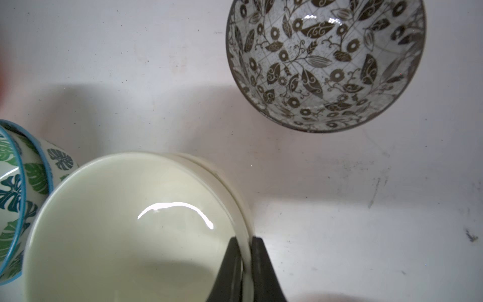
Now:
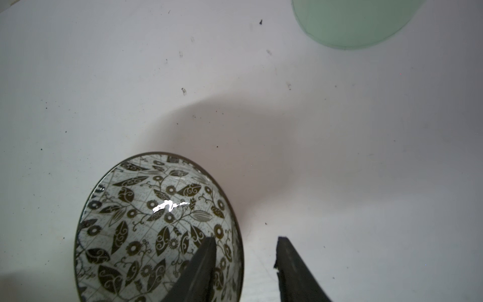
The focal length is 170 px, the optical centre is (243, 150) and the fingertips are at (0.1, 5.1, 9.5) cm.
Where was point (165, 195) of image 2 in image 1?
[289, 29]
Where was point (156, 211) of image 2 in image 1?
[275, 42]
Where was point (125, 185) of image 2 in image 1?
out of view
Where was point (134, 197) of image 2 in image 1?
[270, 10]
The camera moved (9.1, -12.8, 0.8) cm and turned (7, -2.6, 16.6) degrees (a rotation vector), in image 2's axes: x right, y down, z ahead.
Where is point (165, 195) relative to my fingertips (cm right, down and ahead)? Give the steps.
Match in image 1: (289, 29)
Lens distortion: small
Without the rotation = (289, 29) rotated by (-7, 2.6, -16.6) degrees = (262, 49)
Parallax in y = 49 - 195 = -146 px
Pixels from centre = 49 - 150 = -101 px
Depth = (focal length × move down - pixels from centre × move ahead) / parallax = (170 × (-12.8) - (-101) × 0.8) / (-146) = (-2176 - (-80.8)) / (-146) = -2095.2 / (-146) = 14.4 cm
Right of the camera ≈ -6.6 cm
Down from the camera ≈ 3.6 cm
From the fingertips = (right, down, depth) - fingertips = (-6.6, 3.6, 14.4) - (0.1, 5.1, 9.5) = (-6.7, -1.5, 4.9) cm
Between the fingers? no
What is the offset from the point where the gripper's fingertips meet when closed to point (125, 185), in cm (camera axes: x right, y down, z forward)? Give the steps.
Match in image 1: out of view, so can't triangulate
Estimated depth ≈ 12.8 cm
Right of the camera = (x - centre x) × depth / focal length = (125 - 243) × 12.8 / 170 = -8.9 cm
Down from the camera = (y - centre y) × depth / focal length = (185 - 150) × 12.8 / 170 = 2.6 cm
From the fingertips = (right, down, depth) - fingertips = (-8.9, 2.6, 12.8) - (0.1, 5.1, 9.5) = (-9.0, -2.5, 3.3) cm
Between the fingers? no
